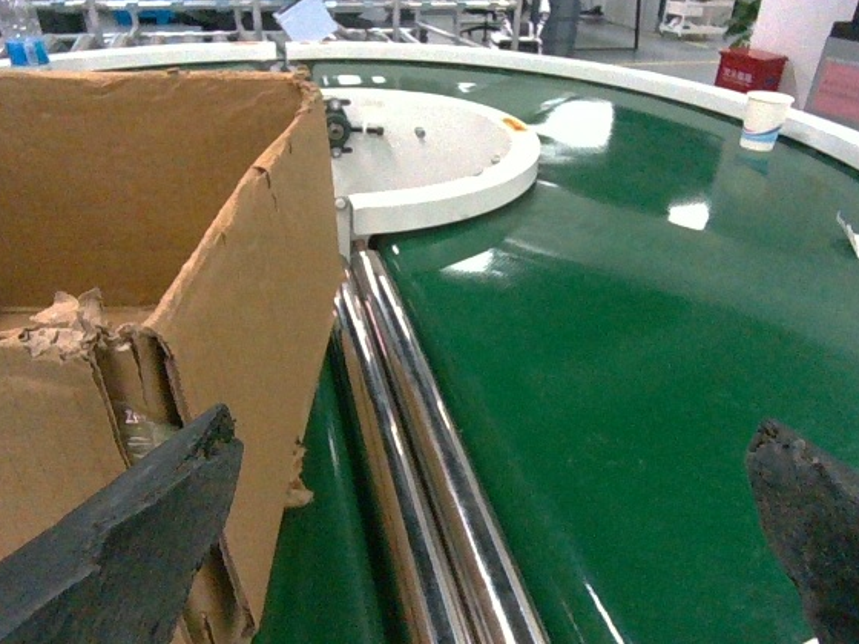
Prompt: how much further forward from the fingertips to the box at pixel (x=169, y=190)
Measure in cm. Roughly is fine. Leave out the unit.
Response: 36

Prompt: You're trying to reach the shiny metal rail at pixel (x=503, y=614). Move left or right?
Response: right

Prompt: Along the line the hand is pointing, how far ahead of the fingertips does the shiny metal rail at pixel (x=503, y=614) lie, in cm? Roughly is fine. Leave out the unit.
Response: 11

Prompt: How far should you strafe to line up with the box at pixel (x=169, y=190), in cm? Roughly is fine.
Response: left by 22

